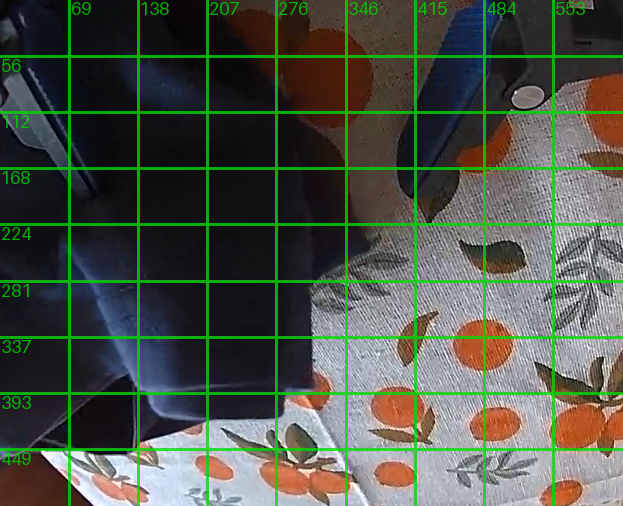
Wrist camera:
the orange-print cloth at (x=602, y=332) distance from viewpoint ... 13.3 centimetres
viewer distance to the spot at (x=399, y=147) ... 12.3 centimetres
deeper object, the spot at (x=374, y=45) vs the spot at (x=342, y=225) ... the spot at (x=342, y=225)
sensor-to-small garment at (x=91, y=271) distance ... 10.4 centimetres
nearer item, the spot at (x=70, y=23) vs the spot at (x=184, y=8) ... the spot at (x=70, y=23)
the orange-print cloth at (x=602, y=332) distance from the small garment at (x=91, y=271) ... 15.4 centimetres
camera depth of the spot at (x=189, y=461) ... 21.5 centimetres
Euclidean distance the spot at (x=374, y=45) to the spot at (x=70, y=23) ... 7.5 centimetres
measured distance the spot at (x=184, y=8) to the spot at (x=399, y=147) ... 6.8 centimetres
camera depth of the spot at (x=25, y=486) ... 92.8 centimetres
